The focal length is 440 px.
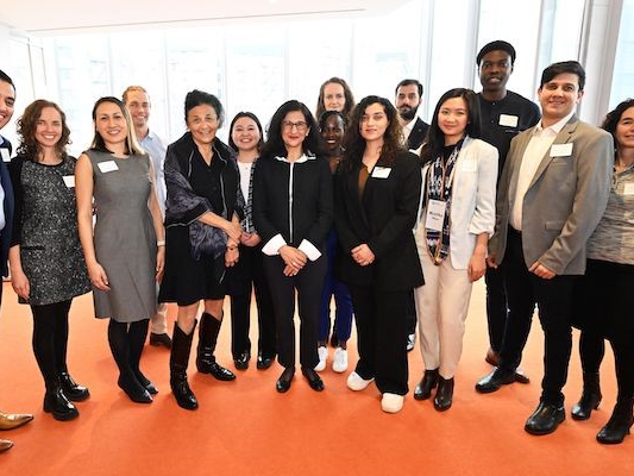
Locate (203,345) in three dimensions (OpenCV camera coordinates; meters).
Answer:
(-0.74, 0.71, 2.81)

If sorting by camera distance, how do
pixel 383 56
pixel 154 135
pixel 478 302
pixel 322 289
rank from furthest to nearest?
1. pixel 383 56
2. pixel 478 302
3. pixel 154 135
4. pixel 322 289

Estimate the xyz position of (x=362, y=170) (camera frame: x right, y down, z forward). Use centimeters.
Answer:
(24, -37, 243)

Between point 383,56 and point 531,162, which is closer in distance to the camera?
point 531,162

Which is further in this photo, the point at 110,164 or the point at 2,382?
the point at 2,382

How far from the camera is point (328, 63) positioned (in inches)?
313

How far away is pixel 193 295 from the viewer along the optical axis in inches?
93.6

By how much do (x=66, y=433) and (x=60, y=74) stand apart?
26.5ft

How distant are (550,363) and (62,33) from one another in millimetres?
7703

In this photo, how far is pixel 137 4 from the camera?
17.4 ft

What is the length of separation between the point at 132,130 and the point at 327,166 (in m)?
1.10

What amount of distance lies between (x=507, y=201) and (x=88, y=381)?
110 inches

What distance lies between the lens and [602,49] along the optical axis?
441 centimetres

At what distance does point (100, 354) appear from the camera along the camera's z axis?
10.5 feet

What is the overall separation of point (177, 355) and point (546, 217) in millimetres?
2112

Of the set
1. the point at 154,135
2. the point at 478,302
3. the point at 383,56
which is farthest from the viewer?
the point at 383,56

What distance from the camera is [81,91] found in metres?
8.18

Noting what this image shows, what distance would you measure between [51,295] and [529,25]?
5.91m

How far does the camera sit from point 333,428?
236cm

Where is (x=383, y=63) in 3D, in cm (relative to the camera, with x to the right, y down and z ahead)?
(114, -304, 776)

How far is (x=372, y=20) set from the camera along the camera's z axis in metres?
7.48

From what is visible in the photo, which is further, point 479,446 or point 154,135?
point 154,135

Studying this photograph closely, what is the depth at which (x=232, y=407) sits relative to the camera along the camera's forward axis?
2.52 m
